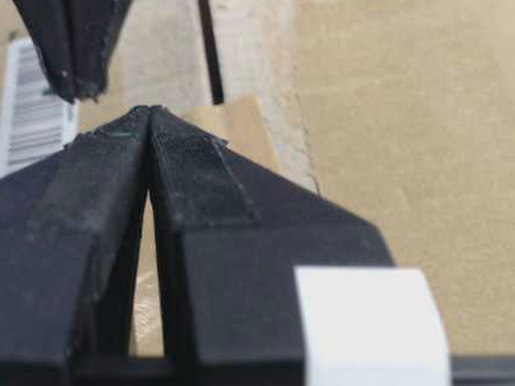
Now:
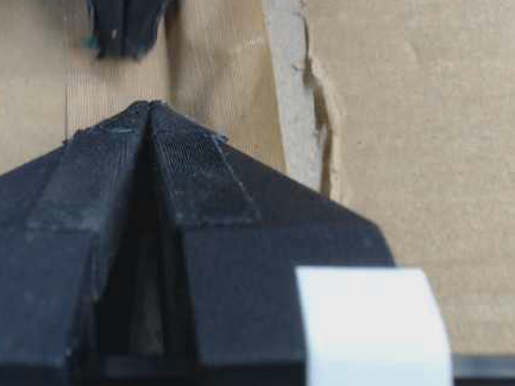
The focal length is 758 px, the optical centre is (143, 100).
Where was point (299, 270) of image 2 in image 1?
on the gripper
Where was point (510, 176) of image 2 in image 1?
[488, 308]
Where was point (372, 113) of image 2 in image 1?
hidden
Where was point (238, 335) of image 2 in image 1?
on the gripper
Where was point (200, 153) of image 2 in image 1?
on the gripper
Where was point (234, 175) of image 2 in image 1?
on the gripper
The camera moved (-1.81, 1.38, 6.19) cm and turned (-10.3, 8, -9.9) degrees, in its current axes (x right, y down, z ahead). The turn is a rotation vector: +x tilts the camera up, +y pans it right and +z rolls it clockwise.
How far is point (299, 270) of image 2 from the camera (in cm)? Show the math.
Match in image 1: it moves with the camera, so can't triangulate
Depth: about 6.9 cm
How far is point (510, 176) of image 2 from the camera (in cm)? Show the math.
Match in image 1: (488, 308)
Lens distortion: small
Without the rotation = (488, 308) rotated by (10.3, -8, 9.9) degrees = (332, 203)
Parallax in x = 332 - 510 = -178 px
Pixels from centre = 332 - 143 = 189 px
Depth = (focal length * move right - pixels from centre * move ahead) / parallax = (758 * (-1.81) - 189 * 6.19) / (-178) = (-1371.98 - 1169.91) / (-178) = -2541.89 / (-178) = 14.3 cm
